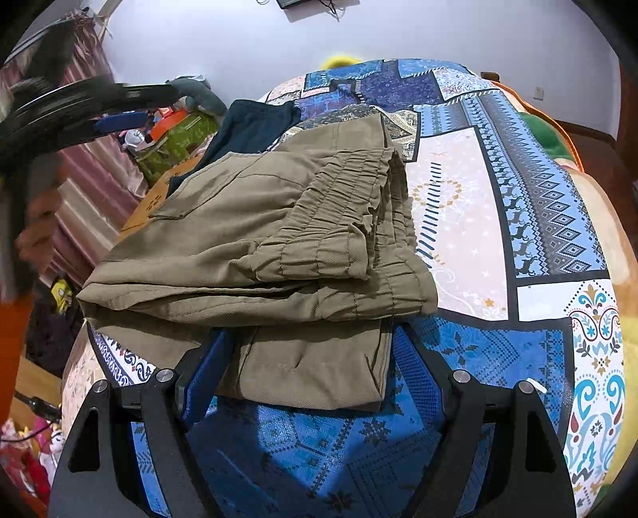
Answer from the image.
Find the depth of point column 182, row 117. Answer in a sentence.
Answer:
I'd estimate 50.3 in.
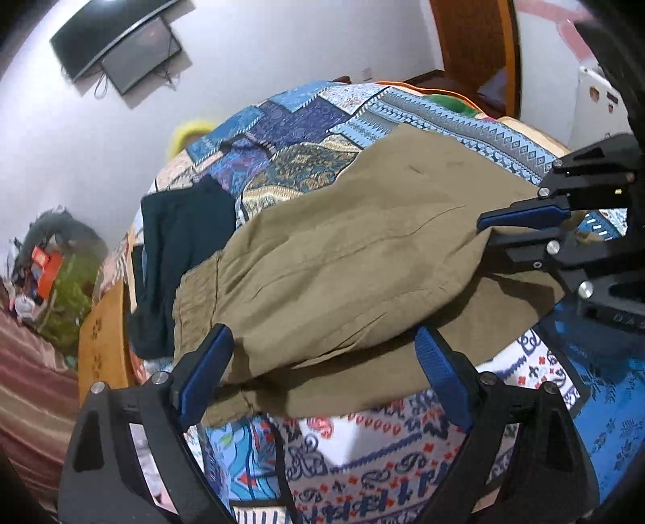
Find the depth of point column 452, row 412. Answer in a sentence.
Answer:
I'd estimate 2.5 in.
